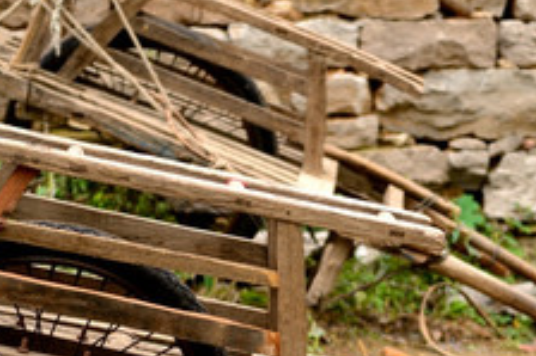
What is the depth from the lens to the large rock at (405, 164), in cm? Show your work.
Edge pixels: (362, 151), (442, 187)
Real size parallel to the image plane ≈ 41.4 cm
Size in the image = sqrt((442 - 362)^2 + (187 - 151)^2) = 88 px
Focal length ≈ 1320 px
Distance from the camera = focal length * real size / size in the image = 1320 * 41.4 / 88 = 621.0 cm
